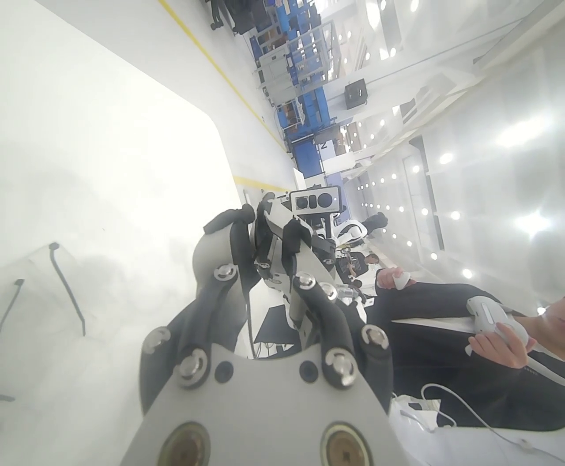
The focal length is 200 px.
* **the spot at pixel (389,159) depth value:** 7.55 meters
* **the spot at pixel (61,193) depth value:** 0.20 meters
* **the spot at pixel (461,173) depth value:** 6.63 meters
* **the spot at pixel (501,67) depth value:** 5.25 meters
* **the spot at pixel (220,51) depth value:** 2.72 meters
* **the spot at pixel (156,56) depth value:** 1.43 meters
